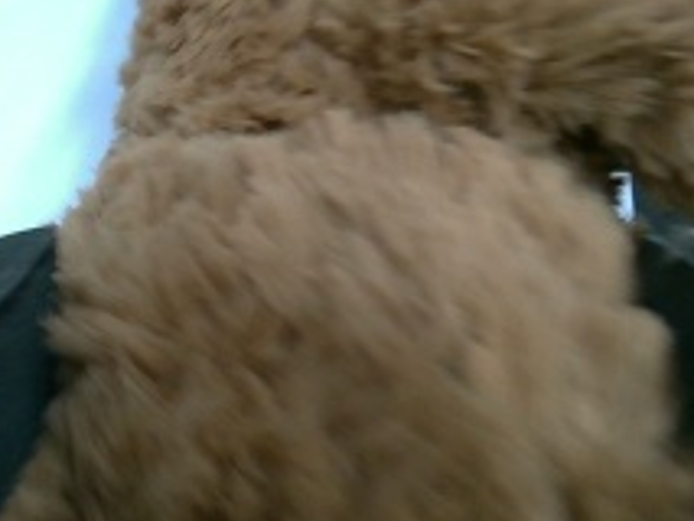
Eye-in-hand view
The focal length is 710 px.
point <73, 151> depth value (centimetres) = 22.0
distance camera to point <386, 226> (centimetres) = 8.9
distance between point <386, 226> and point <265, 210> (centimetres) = 1.5
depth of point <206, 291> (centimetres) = 8.5
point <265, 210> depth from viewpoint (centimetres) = 8.9
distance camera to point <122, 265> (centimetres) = 8.8
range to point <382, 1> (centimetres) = 10.7
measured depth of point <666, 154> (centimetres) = 10.6
